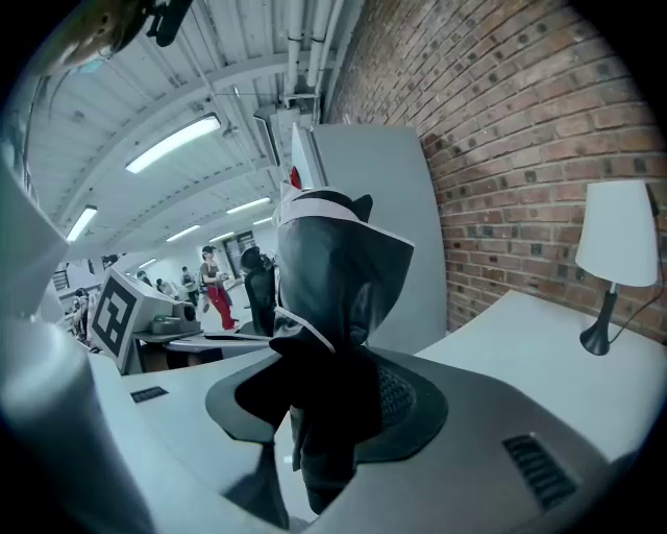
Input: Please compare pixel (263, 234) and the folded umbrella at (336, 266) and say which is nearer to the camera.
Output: folded umbrella at (336, 266)
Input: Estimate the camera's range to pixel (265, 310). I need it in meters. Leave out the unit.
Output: 1.11
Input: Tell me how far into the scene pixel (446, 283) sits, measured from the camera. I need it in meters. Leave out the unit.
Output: 0.75
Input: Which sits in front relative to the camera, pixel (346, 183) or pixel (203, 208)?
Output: pixel (346, 183)
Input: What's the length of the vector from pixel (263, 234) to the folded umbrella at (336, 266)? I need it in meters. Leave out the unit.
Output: 3.57
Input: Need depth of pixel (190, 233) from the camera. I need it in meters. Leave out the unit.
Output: 2.89
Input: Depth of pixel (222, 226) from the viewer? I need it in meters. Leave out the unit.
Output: 3.06
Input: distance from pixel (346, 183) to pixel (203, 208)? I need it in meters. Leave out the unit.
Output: 3.79
